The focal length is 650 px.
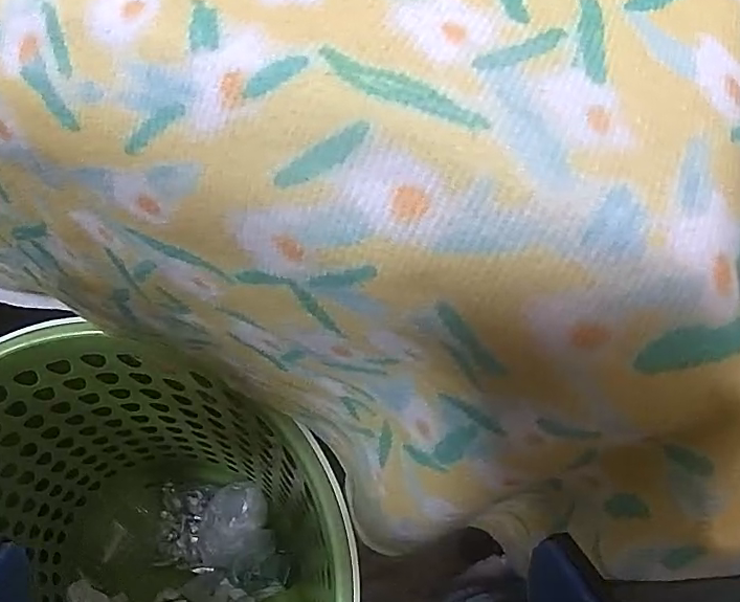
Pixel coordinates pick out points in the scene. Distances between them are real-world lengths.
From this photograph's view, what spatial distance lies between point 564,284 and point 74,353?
0.286m

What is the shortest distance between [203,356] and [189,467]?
1.012 feet

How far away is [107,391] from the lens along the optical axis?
364 mm

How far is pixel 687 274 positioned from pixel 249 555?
456 mm

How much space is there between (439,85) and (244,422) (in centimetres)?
27.6

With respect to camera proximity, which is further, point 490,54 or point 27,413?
point 27,413

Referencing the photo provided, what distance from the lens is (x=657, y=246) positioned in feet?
0.318

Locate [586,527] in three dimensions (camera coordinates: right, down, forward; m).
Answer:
(0.057, 0.056, 0.153)

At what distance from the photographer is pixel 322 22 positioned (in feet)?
0.352

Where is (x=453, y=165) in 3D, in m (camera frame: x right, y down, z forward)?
(0.014, -0.021, 0.101)

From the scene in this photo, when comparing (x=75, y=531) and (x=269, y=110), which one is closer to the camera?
(x=269, y=110)

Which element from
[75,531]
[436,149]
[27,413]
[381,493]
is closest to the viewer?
[436,149]

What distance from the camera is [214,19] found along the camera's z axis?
107 millimetres

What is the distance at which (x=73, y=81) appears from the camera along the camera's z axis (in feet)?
0.370

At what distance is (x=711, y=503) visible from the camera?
11.0 centimetres

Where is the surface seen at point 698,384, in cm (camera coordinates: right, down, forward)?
(5.7, 1.3, 10.0)

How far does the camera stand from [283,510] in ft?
1.446

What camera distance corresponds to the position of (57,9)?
0.110 m

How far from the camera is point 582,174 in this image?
0.325 feet

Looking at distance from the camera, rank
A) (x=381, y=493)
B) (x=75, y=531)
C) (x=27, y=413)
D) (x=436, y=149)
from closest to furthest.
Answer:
(x=436, y=149)
(x=381, y=493)
(x=27, y=413)
(x=75, y=531)

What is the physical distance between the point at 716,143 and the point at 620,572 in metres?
0.100

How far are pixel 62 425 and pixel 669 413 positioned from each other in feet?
1.237

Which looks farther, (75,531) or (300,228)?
(75,531)
